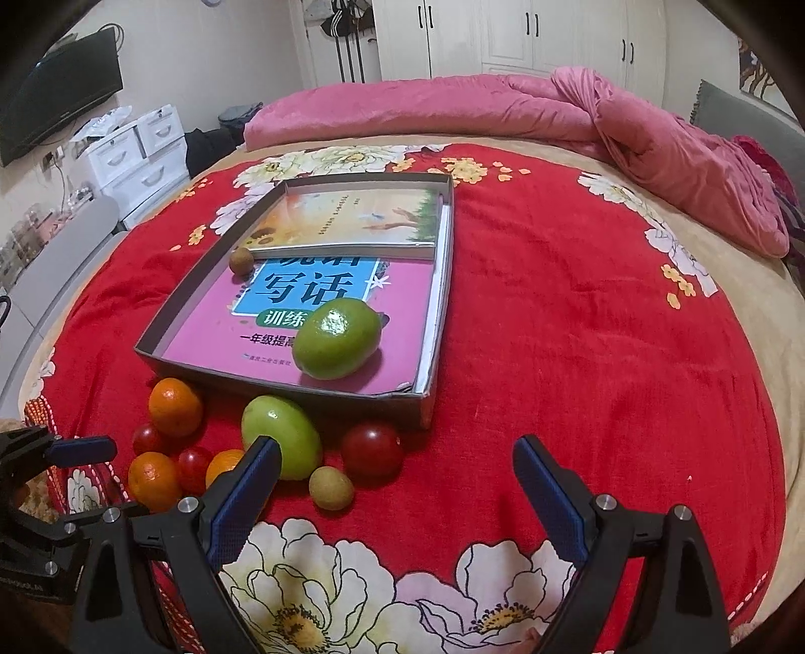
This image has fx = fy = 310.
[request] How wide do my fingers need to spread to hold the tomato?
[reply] 3.2 cm
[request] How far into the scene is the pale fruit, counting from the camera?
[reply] 13.8 cm
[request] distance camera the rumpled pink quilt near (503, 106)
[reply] 49.5 cm
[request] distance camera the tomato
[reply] 14.5 cm
